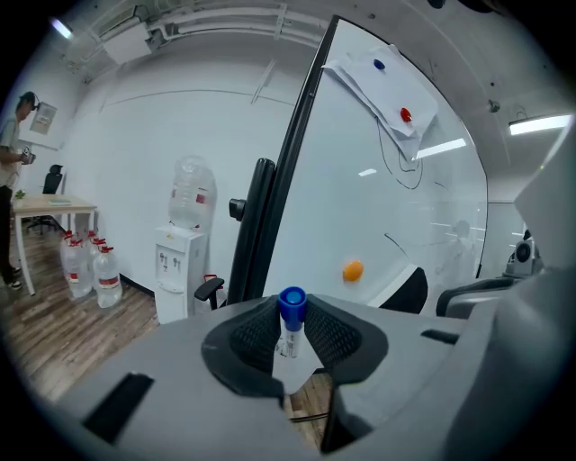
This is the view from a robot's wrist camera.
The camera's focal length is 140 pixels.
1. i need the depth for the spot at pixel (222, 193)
98.8 centimeters.
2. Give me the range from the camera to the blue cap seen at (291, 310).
9.6 centimeters.
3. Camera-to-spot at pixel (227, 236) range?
101.7 centimeters.
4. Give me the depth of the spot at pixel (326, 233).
16.0 centimeters.
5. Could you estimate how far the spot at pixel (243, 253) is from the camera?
13.6 centimeters.
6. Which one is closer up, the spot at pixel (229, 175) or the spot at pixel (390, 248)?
The spot at pixel (390, 248).
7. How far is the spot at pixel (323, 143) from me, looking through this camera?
14.7 centimeters.
